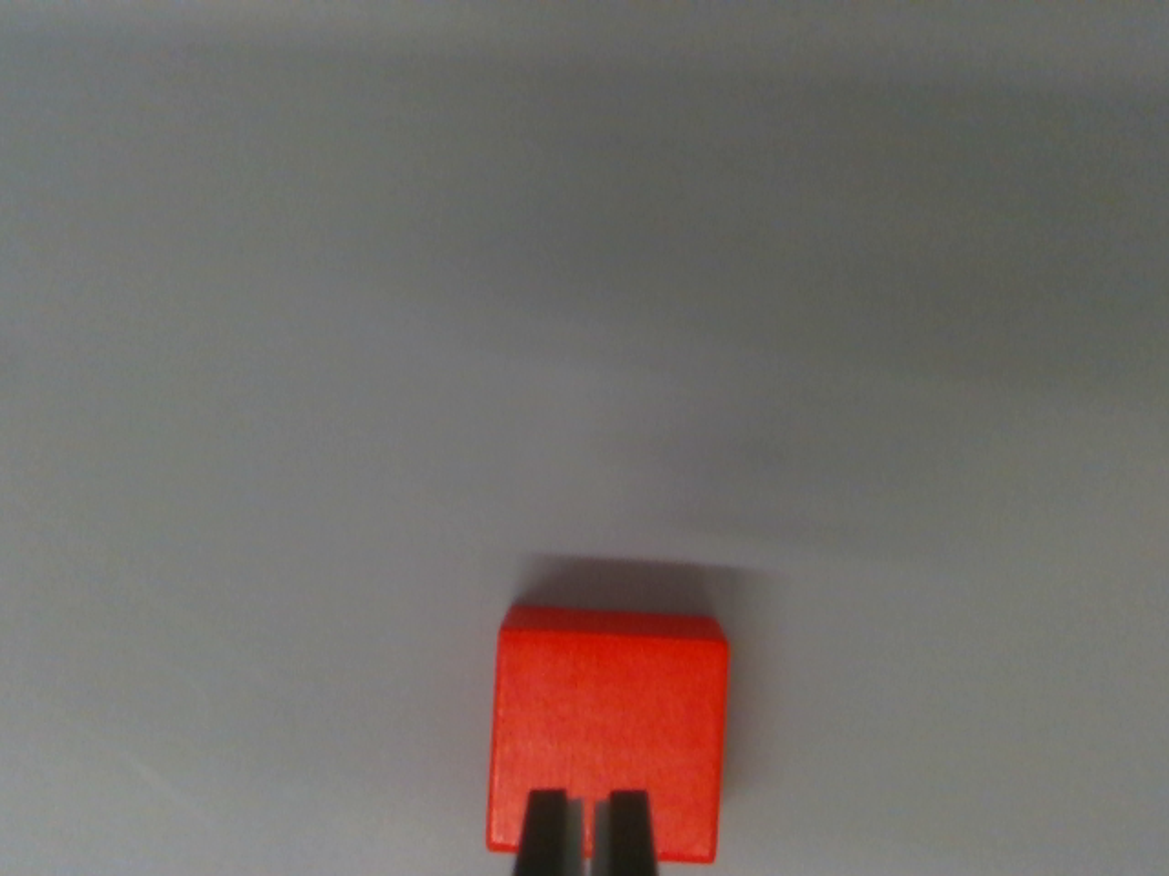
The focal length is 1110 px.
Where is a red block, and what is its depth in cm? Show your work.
Position in the image: (610, 698)
Edges: (494, 728), (722, 741)
Apparent size = √((722 − 494)² + (741 − 728)²) = 228 px
True size ≈ 4.3 cm
Depth = focal length × true size / apparent size = 1110 × 4.3 / 228 = 20.9 cm
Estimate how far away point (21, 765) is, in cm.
23.2
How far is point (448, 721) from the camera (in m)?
0.232
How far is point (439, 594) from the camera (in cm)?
23.0
